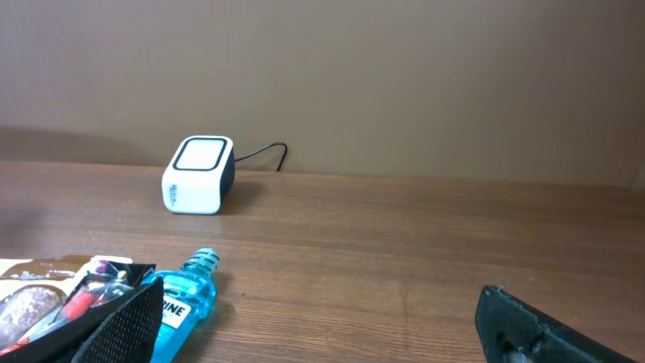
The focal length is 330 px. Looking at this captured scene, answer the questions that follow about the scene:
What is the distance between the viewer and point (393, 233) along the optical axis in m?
0.450

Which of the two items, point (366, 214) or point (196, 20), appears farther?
point (196, 20)

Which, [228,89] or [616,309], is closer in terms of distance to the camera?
[616,309]

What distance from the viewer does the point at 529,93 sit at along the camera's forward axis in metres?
0.536

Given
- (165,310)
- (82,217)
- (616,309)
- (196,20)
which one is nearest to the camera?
(165,310)

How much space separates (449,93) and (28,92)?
791mm

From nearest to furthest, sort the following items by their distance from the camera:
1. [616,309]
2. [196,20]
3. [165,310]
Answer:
[165,310] → [616,309] → [196,20]

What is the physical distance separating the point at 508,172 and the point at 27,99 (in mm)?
934

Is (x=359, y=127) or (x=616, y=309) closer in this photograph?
(x=616, y=309)

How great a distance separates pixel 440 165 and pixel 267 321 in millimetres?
434

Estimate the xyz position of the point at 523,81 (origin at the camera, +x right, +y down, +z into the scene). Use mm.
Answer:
(333, -162, 529)

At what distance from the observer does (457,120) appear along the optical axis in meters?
0.568

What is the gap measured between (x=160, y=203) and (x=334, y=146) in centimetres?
31.3

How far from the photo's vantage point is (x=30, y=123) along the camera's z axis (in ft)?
2.160

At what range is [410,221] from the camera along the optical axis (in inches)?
18.79

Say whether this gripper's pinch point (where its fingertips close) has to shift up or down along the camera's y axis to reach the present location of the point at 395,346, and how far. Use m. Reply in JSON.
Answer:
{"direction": "down", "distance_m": 0.114}

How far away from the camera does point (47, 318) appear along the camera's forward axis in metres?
0.288

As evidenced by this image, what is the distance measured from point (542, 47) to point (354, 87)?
0.978 feet

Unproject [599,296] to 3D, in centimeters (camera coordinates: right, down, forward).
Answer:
(29.8, 12.4, 34.5)

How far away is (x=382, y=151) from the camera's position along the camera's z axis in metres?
0.607

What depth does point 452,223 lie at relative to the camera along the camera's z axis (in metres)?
0.475

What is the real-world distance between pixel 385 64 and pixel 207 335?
46.5 cm

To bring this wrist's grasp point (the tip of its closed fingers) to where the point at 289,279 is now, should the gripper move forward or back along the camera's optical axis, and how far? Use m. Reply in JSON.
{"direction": "forward", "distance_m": 0.272}

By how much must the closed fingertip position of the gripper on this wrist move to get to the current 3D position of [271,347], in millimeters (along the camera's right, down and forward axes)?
(-42, 114, 195)

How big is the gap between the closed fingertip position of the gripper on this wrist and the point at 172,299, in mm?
250

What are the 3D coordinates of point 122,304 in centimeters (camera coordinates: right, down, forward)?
(-4.7, 2.9, 7.7)

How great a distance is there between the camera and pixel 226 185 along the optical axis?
52.2 cm
